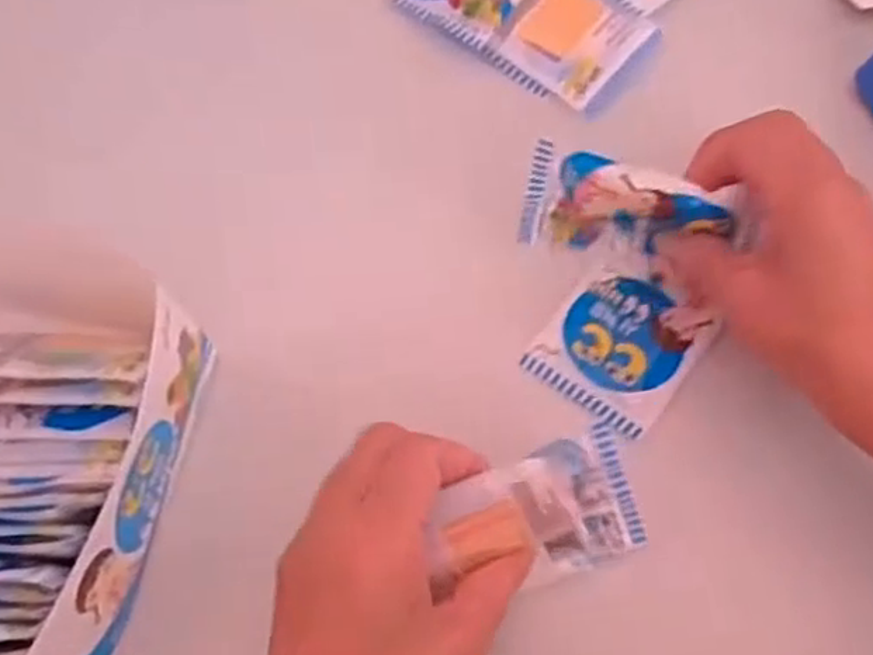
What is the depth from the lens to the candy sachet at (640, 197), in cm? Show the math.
Opposite edges: (524, 192), (737, 217)
Physical span parallel to the image plane: about 9.0 cm
Span in pixels = sqrt((737 - 524)^2 + (217 - 192)^2) = 214 px
Focal length: about 930 px
Depth = focal length * physical span / span in pixels = 930 * 9.0 / 214 = 39.1 cm
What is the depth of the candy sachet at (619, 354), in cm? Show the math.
Opposite edges: (660, 280), (573, 402)
Physical span parallel to the image plane: about 6.7 cm
Span in pixels = sqrt((660 - 573)^2 + (402 - 280)^2) = 150 px
Depth = focal length * physical span / span in pixels = 930 * 6.7 / 150 = 41.5 cm
